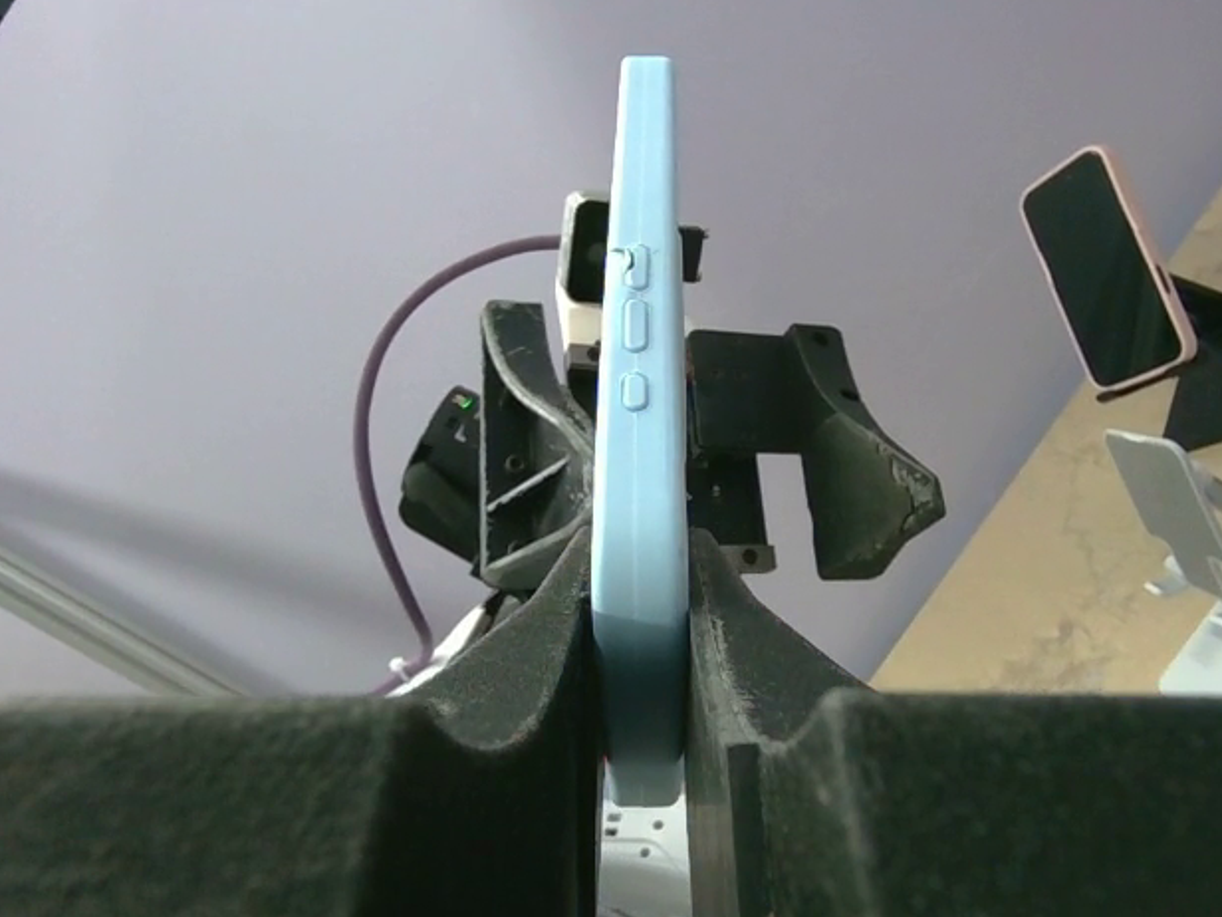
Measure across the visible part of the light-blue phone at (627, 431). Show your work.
Real size ~ 1.2 cm
Opposite edges: (596, 431), (685, 431)
Size in pixels = 685 - 596 = 89 px
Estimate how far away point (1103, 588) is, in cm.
57.2
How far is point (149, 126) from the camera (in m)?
0.69
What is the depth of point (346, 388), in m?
0.74
